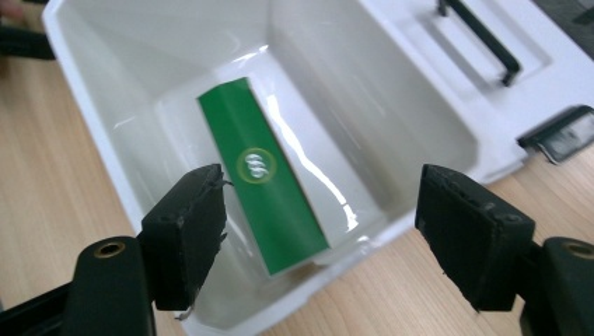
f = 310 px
<question>depth from camera for the green carton located at x=262, y=175
Options: 13.9 cm | 65.1 cm | 30.0 cm</question>
<answer>13.9 cm</answer>
<question>Of pixel x=453, y=303 and pixel x=86, y=126, which lies nearer to the camera?
Options: pixel x=453, y=303 | pixel x=86, y=126</question>
<answer>pixel x=453, y=303</answer>
<question>What's the length of the vector from pixel x=116, y=16 to pixel x=507, y=28?
Options: 295.1 cm | 72.7 cm | 36.1 cm | 146.5 cm</question>
<answer>36.1 cm</answer>
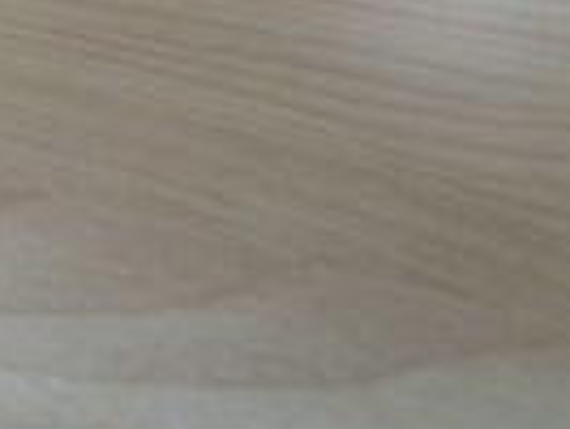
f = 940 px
<question>depth from camera for pixel x=550, y=311
Options: 30.4 cm | 10.4 cm | 17.8 cm | 52.1 cm</question>
<answer>17.8 cm</answer>
<question>What's the length of the vector from pixel x=550, y=311 to pixel x=447, y=341?</question>
<answer>2.0 cm</answer>
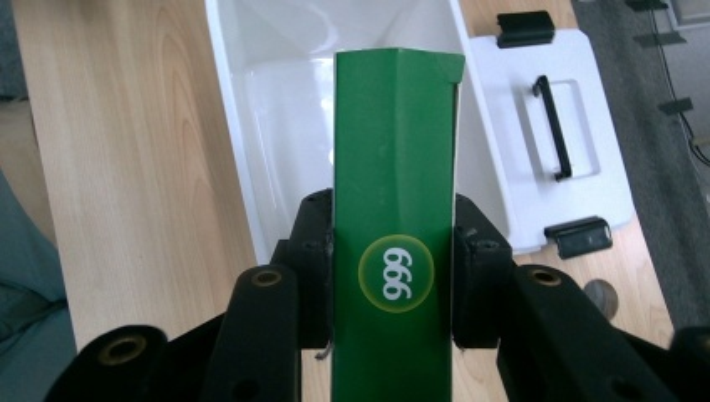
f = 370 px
<question>depth from camera for pixel x=64, y=113
Options: 32.9 cm | 68.4 cm</question>
<answer>32.9 cm</answer>
<question>What's the length of the vector from the tall green cardboard box located at x=397, y=226 to pixel x=64, y=113?
Options: 76.0 cm | 37.8 cm</question>
<answer>37.8 cm</answer>
